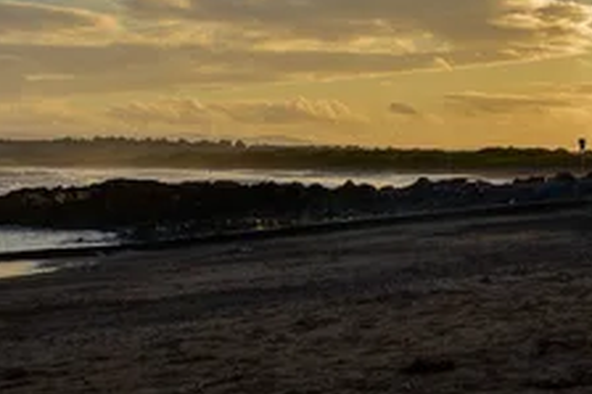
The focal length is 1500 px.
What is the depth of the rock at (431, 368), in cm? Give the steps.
Edge pixels: (400, 368), (456, 367)
Actual size: about 30.3 cm
Apparent size = sqrt((456 - 400)^2 + (368 - 367)^2) = 56 px
Distance from the camera = focal length * actual size / apparent size = 1500 * 30.3 / 56 = 811.6 cm
